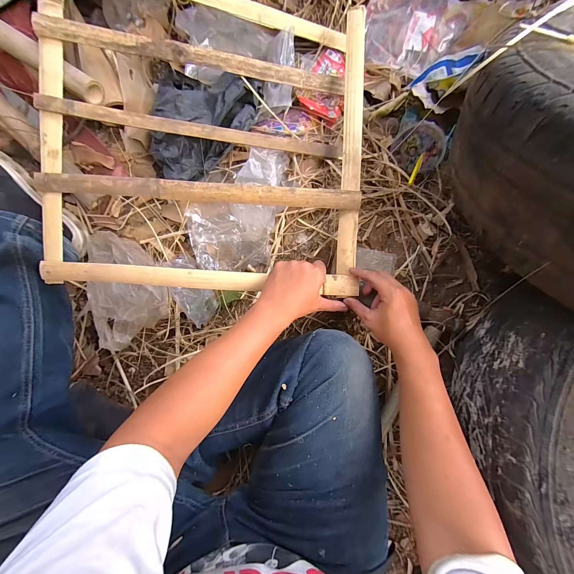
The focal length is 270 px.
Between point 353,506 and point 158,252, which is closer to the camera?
point 353,506

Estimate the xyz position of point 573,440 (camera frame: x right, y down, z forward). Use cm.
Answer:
(30.3, 16.2, 28.4)

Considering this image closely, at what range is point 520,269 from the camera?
0.313 meters

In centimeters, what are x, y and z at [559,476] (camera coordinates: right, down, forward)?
(28.8, 20.0, 28.4)

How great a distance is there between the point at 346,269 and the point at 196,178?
1.082 ft

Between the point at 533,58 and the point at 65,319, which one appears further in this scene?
the point at 65,319

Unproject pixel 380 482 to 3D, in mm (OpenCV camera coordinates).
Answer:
(134, 280, 385)

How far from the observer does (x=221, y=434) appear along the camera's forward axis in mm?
432

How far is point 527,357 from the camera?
32.5cm

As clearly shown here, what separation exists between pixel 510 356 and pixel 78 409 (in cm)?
64.0

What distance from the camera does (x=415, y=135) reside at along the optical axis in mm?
479

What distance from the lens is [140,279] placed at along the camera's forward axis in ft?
1.445

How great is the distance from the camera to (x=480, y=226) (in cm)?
34.5

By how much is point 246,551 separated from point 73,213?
64.7 centimetres

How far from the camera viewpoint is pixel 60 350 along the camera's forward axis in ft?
1.467

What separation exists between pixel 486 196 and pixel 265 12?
0.532 meters

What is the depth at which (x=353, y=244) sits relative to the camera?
44.3cm

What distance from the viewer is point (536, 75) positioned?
27.6 centimetres

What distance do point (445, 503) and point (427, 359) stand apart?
0.491ft

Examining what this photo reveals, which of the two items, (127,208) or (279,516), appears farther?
(127,208)

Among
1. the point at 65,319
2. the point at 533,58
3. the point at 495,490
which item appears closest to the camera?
the point at 533,58

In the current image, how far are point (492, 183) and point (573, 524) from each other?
0.371 m

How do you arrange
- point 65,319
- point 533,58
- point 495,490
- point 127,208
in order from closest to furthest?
point 533,58 < point 495,490 < point 65,319 < point 127,208
